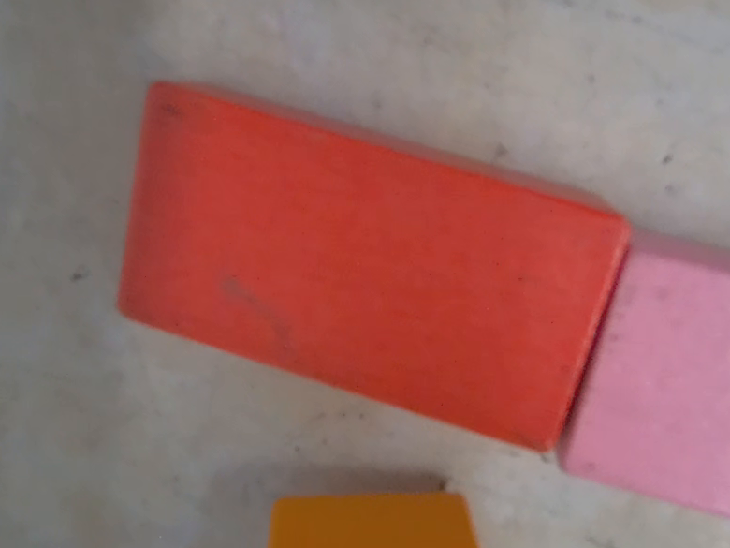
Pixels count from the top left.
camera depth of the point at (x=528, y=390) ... 7.5 cm
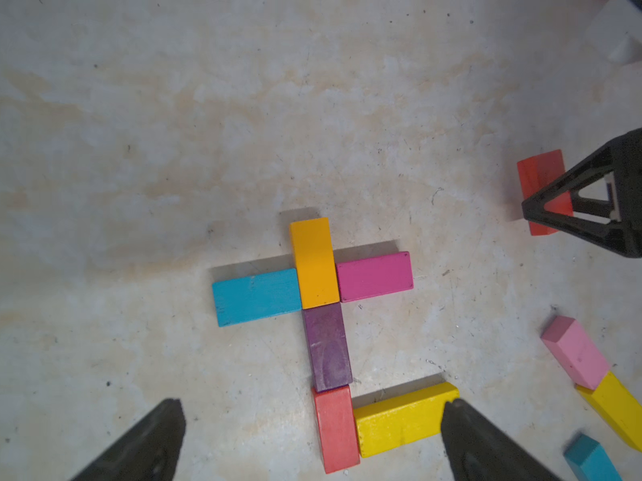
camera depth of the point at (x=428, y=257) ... 23.4 cm
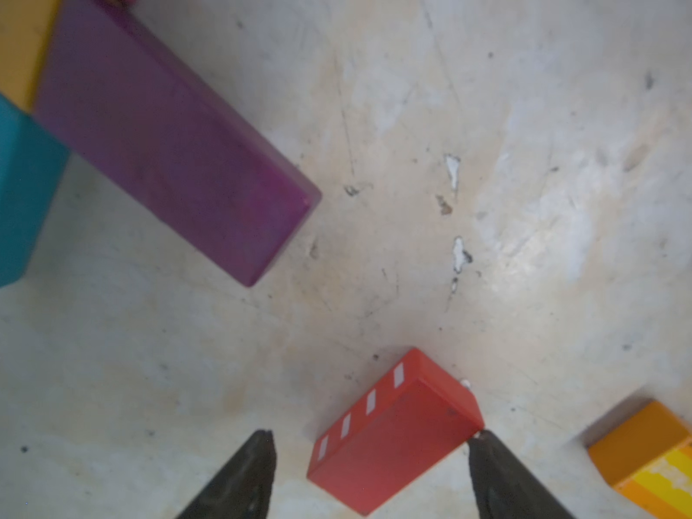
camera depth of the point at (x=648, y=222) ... 7.1 cm
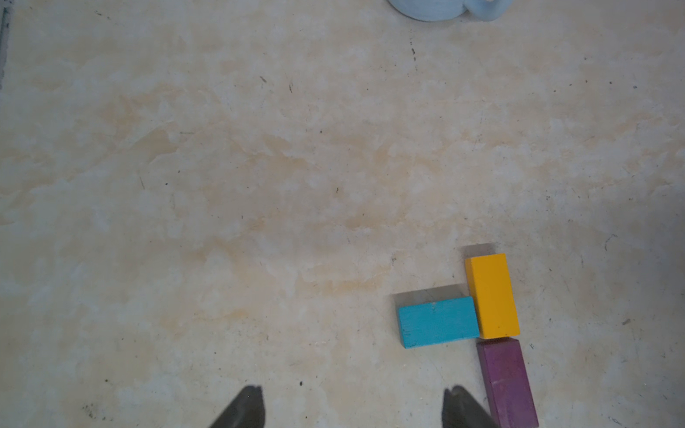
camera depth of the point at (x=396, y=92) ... 28.3 cm
